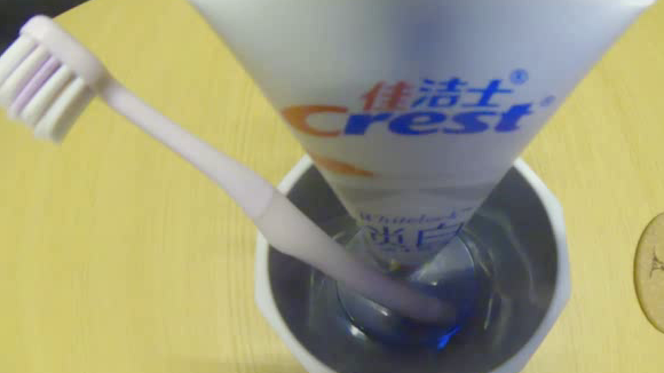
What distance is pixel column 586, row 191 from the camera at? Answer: 0.191 m
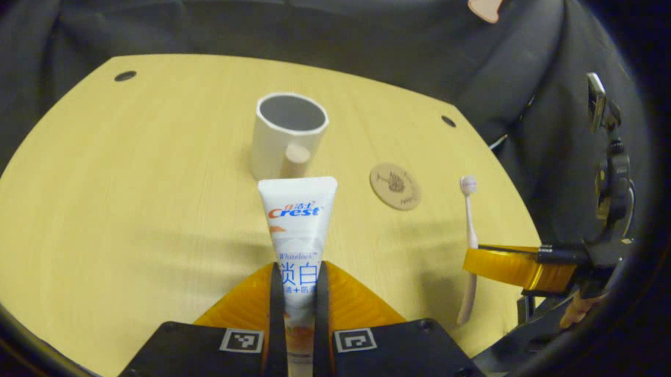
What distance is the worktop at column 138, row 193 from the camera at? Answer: 0.216 m
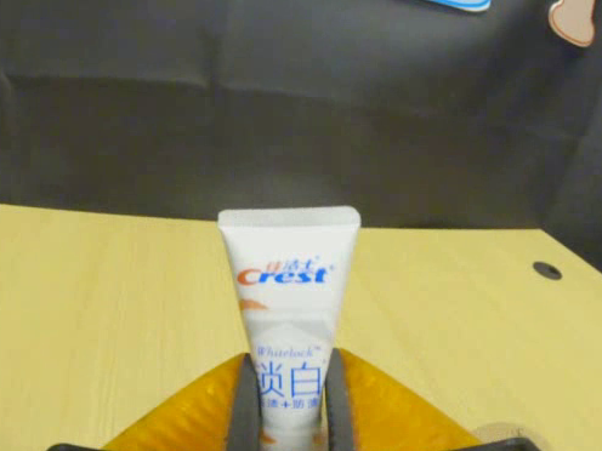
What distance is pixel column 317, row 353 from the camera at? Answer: 0.110 m
